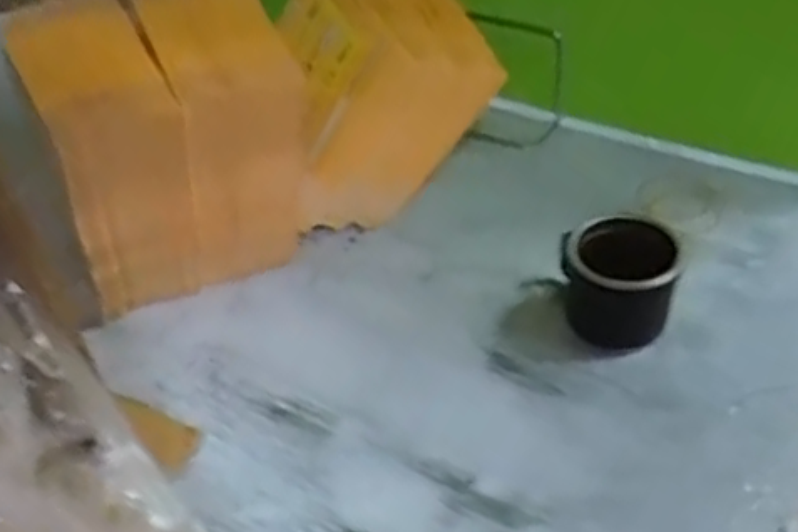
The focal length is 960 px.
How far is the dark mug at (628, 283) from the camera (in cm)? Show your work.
Edge pixels: (620, 214), (620, 351)
True size: about 8.2 cm
Apparent size = 351 - 214 = 137 px
Depth = focal length * true size / apparent size = 960 * 8.2 / 137 = 57.5 cm
